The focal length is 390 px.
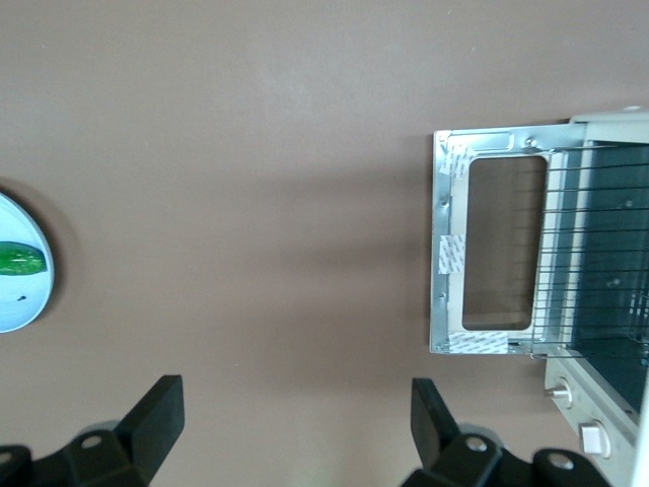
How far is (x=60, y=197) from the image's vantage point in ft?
1.700

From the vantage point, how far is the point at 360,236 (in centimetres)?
51.4

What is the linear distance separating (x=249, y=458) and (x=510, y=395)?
41.6cm

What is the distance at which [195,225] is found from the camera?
0.520 m

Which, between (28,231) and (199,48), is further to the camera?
(28,231)

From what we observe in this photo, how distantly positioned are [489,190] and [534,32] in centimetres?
18.1

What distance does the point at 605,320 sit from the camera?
0.468 metres

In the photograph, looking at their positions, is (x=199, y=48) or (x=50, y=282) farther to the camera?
(x=50, y=282)

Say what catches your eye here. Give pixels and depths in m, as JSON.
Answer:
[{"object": "oven door", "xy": [487, 255], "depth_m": 0.514}]

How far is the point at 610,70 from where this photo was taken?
442 mm

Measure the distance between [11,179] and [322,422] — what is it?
0.555m

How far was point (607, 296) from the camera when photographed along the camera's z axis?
46.2 cm

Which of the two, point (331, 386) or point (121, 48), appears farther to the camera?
point (331, 386)

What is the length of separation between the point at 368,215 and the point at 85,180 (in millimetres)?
374

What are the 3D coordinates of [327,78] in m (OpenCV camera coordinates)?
(-0.002, -0.196, 0.460)

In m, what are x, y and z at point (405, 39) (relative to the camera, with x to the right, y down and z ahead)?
(0.087, -0.235, 0.444)

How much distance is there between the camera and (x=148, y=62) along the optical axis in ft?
1.525

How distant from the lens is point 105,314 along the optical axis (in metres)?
0.566
